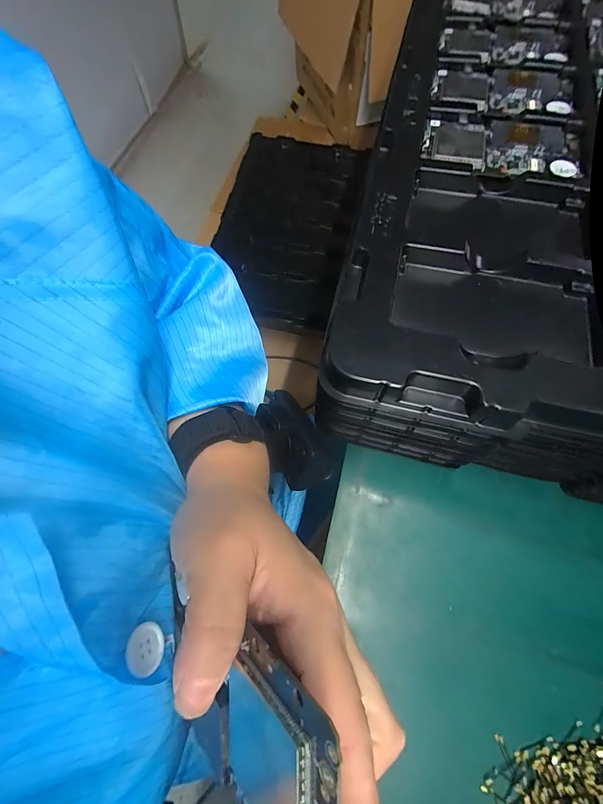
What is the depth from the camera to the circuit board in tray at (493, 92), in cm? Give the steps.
Edge pixels: (430, 92), (572, 92)
Real span parallel to the image plane ~ 13.2 cm
Span in the image = 572 - 430 = 142 px
Focal length ~ 330 px
Depth = focal length * real span / span in the image = 330 * 13.2 / 142 = 30.7 cm
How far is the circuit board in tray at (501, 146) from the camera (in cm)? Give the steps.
Edge pixels: (422, 144), (579, 152)
Real span parallel to the image plane ~ 13.2 cm
Span in the image = sqrt((579 - 422)**2 + (152 - 144)**2) = 157 px
Depth = focal length * real span / span in the image = 330 * 13.2 / 157 = 27.7 cm
